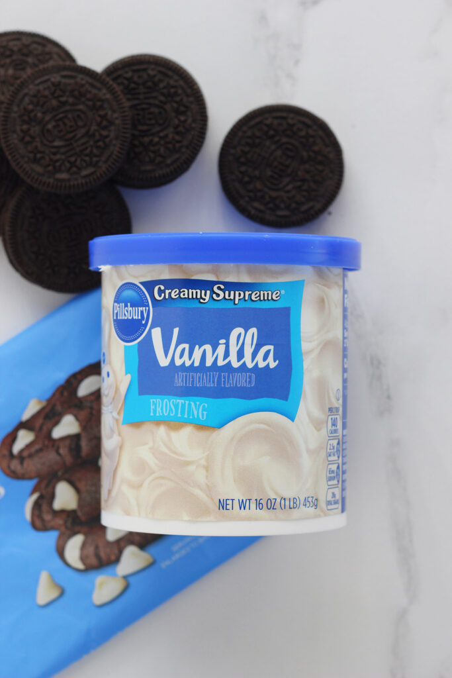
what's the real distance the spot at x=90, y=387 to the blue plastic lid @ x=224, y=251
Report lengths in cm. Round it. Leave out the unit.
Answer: 9
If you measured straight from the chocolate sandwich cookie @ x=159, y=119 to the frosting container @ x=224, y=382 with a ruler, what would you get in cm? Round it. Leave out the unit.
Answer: 11
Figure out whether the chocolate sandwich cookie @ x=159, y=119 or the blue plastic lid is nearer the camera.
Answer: blue plastic lid
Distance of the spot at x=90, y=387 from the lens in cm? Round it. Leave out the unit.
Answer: 36
